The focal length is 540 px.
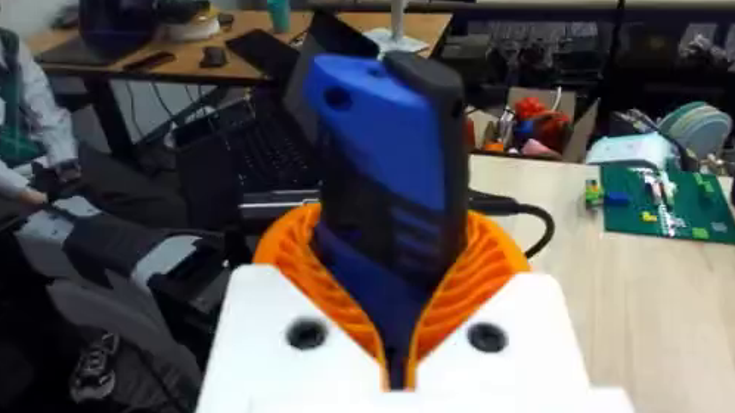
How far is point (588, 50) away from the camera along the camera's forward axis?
2568 millimetres

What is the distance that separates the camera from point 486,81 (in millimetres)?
2533

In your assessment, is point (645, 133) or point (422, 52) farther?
point (422, 52)

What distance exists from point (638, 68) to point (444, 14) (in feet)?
2.634

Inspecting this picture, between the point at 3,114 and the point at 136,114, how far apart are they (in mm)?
1303

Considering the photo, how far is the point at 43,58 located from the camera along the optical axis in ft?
5.839

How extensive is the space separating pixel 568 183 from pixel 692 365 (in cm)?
33.0

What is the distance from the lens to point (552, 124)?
3.594ft

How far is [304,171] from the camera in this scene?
867 millimetres

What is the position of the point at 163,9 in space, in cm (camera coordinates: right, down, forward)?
(-68.0, -65.8, 179.5)

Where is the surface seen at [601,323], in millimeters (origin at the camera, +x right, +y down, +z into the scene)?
(253, 127, 583)

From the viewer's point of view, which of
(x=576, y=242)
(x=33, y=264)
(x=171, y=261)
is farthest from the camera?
(x=576, y=242)

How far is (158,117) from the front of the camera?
9.496ft

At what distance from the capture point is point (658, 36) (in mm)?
2190

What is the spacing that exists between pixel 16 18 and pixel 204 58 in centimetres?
98.3

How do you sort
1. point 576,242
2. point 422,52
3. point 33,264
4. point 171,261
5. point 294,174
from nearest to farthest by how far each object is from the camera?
point 171,261 → point 33,264 → point 576,242 → point 294,174 → point 422,52

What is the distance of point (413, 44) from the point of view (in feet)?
5.123

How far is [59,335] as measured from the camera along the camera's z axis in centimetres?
184.5

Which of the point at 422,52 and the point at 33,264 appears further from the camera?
the point at 422,52

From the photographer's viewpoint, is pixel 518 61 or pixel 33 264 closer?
pixel 33 264

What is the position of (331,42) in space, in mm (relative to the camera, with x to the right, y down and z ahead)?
(-62, -285, 927)

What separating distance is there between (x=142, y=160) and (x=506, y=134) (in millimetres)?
2180

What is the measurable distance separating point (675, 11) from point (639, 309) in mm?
1630
